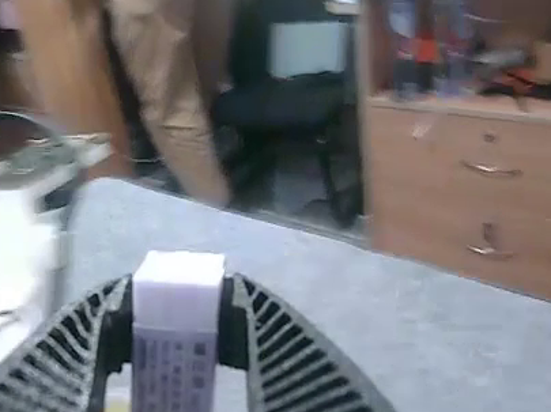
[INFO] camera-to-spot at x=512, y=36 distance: 1.22 m
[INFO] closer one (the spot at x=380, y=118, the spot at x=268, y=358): The spot at x=268, y=358
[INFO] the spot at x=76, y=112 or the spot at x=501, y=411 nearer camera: The spot at x=501, y=411
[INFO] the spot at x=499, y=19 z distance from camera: 1.22 m
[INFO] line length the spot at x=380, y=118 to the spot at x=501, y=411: 0.92 m
